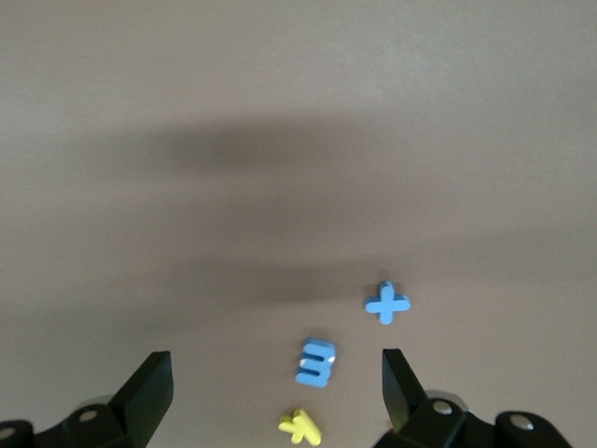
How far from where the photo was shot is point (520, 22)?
0.195 m

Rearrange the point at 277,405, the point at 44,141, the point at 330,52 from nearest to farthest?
the point at 330,52
the point at 44,141
the point at 277,405

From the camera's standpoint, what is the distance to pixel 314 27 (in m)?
0.202

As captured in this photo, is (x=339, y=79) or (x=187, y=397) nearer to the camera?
(x=339, y=79)

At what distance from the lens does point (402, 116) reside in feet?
0.703

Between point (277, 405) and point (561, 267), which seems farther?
point (277, 405)

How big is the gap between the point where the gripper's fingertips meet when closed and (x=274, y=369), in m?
0.125

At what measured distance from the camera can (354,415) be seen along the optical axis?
11.28 inches

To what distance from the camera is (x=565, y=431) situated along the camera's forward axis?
279 millimetres

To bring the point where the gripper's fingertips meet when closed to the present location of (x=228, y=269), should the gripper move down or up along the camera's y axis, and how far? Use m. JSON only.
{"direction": "up", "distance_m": 0.029}

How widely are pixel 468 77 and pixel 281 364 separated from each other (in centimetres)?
23.2

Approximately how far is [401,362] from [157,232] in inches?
7.22

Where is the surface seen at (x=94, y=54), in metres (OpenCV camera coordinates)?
(-0.123, -0.102, 0.213)

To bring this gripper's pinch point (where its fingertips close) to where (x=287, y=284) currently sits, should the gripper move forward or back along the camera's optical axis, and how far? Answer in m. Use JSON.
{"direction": "forward", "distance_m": 0.090}

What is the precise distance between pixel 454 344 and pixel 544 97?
0.564ft

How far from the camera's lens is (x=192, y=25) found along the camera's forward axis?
8.09 inches

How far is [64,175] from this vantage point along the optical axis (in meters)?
0.238

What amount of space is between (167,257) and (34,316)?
123 millimetres

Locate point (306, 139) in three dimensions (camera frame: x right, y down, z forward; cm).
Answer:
(0.3, -5.3, 22.2)

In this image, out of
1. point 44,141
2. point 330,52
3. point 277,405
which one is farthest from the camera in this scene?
point 277,405

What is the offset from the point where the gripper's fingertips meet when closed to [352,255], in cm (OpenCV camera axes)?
(4.5, -4.0, 8.0)

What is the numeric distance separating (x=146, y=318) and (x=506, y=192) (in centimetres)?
26.4

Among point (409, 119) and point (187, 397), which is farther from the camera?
point (187, 397)

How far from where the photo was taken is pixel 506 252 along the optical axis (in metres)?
0.237

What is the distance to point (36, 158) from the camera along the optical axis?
23.6 centimetres

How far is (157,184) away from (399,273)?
6.79 inches

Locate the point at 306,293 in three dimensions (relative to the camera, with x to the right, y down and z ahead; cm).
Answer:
(0.4, 4.8, 25.5)
